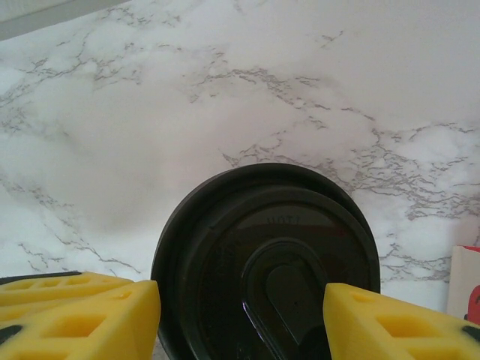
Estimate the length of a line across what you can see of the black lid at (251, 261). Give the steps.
True size: about 8.0 cm
Edges: (154, 262), (378, 260)
Apparent size = sqrt((378 - 154)^2 + (262 - 260)^2) = 224 px
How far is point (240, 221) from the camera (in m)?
0.10
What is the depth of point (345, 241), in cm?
10.1
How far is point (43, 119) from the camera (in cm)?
24.8
